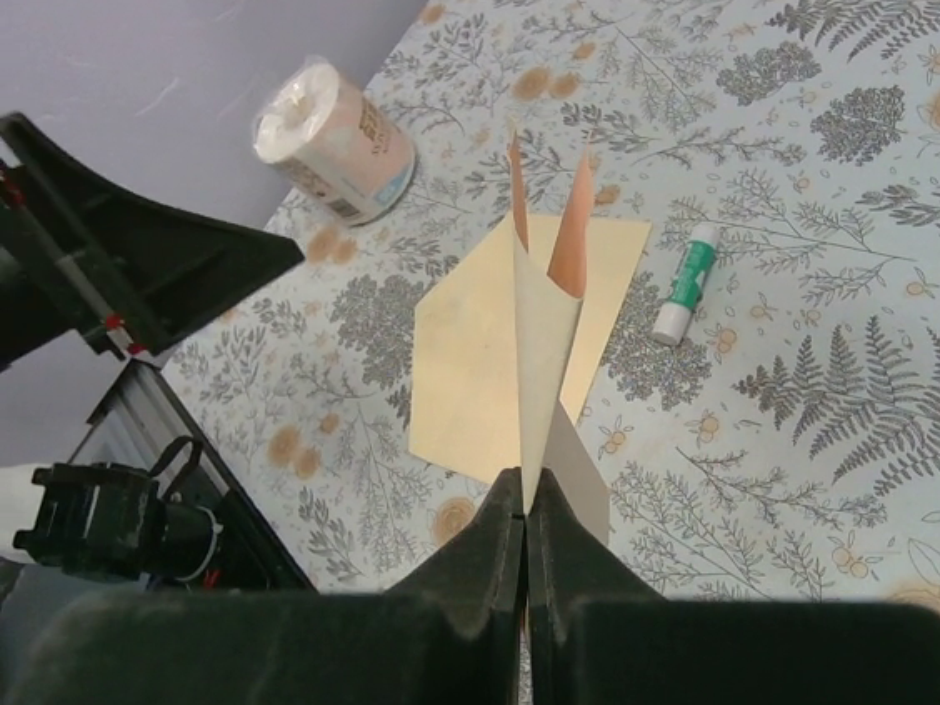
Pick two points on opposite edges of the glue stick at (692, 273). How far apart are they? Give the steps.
Physical span ≈ 8.7 cm
Endpoints: (664, 342), (713, 225)
Span in pixels = √((713 − 664)² + (342 − 225)²) = 127 px
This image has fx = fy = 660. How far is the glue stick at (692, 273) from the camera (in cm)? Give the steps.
Depth = focal length × physical span / span in pixels = 660 × 8.7 / 127 = 45.2 cm
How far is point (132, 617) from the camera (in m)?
0.033
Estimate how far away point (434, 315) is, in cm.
55.7
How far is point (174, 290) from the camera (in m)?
0.286
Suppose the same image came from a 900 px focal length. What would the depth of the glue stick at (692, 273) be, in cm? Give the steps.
Depth = focal length × physical span / span in pixels = 900 × 8.7 / 127 = 61.7 cm
